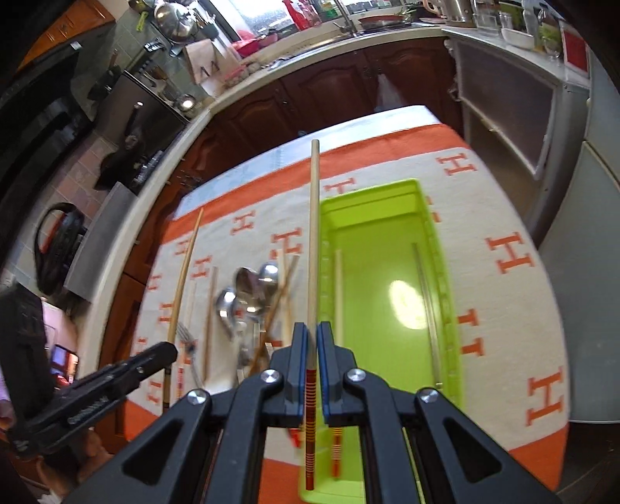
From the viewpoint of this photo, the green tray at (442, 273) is 7 inches away.
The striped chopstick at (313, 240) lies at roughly 5 inches from the camera.
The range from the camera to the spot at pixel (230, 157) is 38 inches.
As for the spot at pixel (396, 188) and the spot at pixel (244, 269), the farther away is the spot at pixel (244, 269).
